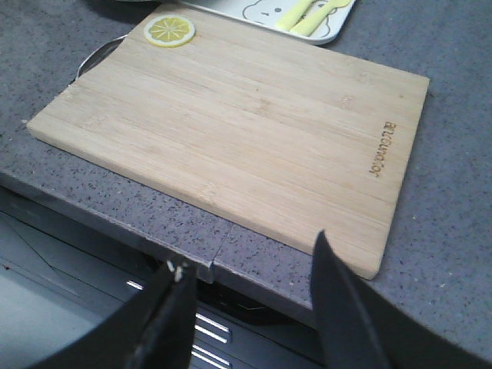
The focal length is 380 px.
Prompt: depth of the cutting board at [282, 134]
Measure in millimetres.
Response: 348

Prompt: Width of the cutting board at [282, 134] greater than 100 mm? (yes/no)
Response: Yes

